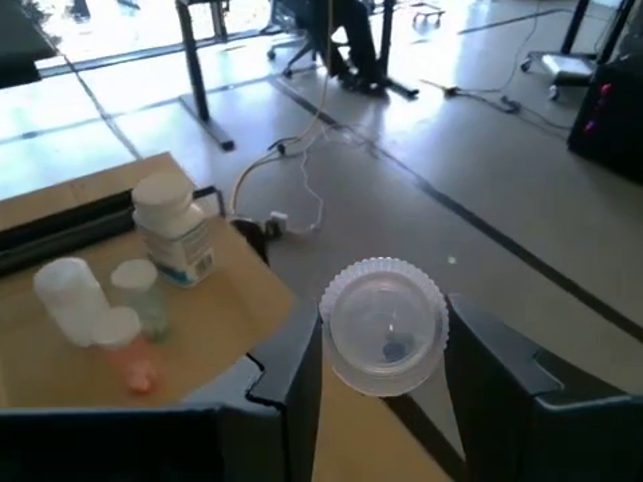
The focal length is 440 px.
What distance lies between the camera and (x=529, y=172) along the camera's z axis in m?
2.358

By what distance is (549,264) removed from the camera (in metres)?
1.809

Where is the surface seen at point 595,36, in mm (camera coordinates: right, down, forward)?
(2506, -1870, 3816)

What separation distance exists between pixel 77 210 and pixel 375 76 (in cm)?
296.0

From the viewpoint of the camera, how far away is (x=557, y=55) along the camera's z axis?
138.95 inches

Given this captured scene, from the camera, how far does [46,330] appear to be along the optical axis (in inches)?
13.13

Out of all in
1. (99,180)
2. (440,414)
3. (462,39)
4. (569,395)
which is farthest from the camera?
(462,39)

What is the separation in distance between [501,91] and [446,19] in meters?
1.645

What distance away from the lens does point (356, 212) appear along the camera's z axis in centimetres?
209.1

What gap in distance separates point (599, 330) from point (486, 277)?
0.442 metres

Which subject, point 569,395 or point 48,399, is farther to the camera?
point 48,399

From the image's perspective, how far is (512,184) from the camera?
227.1 centimetres

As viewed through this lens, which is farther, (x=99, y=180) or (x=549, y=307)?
(x=549, y=307)

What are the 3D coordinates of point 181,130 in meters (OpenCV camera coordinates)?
(-0.854, -0.679, 2.697)

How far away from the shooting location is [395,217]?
2.064 m

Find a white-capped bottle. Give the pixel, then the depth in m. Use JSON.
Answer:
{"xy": [385, 328], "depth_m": 0.103}

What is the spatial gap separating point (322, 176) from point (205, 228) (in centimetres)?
201.8

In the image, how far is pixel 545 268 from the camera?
1791 mm
